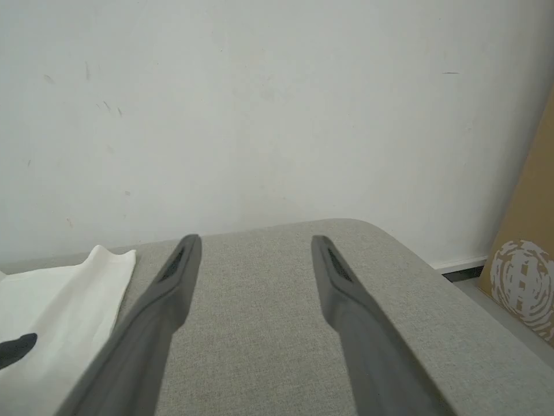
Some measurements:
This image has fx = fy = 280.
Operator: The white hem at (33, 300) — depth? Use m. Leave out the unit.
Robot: 0.302
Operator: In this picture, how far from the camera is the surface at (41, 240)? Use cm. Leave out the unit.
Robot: 55.4
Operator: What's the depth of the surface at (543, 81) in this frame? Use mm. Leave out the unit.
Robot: 661
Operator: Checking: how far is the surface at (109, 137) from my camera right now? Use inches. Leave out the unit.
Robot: 20.3
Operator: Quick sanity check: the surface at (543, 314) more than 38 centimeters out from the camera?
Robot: Yes
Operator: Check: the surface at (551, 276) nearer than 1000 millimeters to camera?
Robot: Yes
